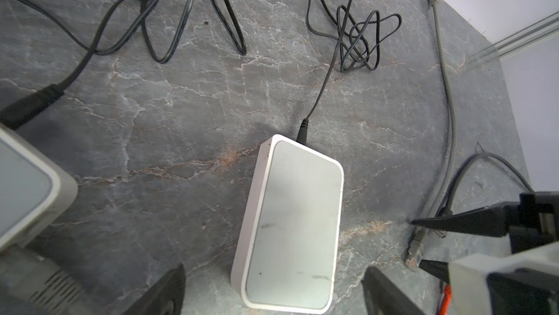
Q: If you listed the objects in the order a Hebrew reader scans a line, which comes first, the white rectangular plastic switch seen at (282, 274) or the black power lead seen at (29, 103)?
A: the white rectangular plastic switch
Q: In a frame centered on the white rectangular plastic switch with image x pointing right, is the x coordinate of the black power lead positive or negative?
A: negative
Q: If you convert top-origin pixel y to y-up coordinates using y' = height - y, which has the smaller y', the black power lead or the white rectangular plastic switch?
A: the white rectangular plastic switch
